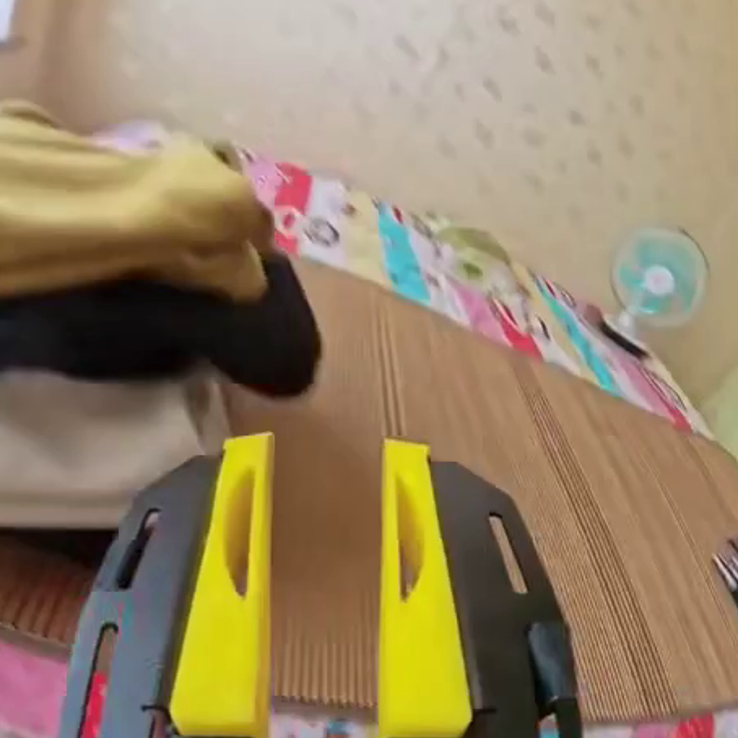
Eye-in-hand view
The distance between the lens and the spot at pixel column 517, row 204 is 172 centimeters.
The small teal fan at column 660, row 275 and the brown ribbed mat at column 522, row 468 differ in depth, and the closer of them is the brown ribbed mat.
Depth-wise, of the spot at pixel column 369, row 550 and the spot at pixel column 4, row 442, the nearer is the spot at pixel column 4, row 442.
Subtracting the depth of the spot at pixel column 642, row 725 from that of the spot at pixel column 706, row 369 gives 172 centimeters.
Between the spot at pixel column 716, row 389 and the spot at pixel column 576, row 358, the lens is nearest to the spot at pixel column 576, row 358.
